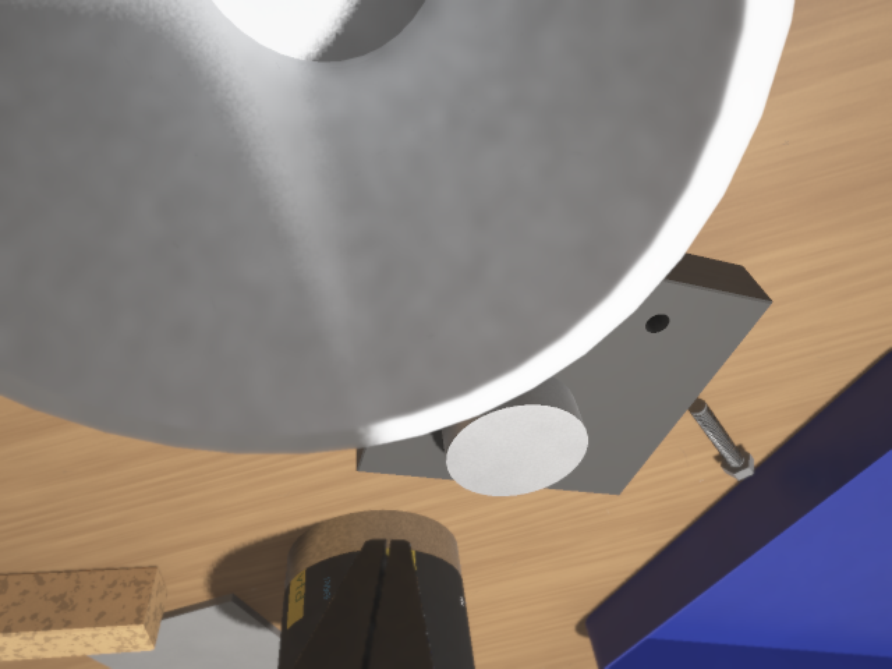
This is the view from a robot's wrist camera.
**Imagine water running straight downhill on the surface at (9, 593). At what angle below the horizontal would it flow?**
90°

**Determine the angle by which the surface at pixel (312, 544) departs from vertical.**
0°

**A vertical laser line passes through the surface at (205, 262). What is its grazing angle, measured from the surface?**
7°

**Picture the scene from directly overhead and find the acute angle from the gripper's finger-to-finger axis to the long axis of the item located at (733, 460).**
53°

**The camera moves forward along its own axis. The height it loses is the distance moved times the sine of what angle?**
49°

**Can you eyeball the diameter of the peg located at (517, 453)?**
3.8 cm

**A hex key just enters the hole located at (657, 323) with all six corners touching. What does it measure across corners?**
0.6 cm

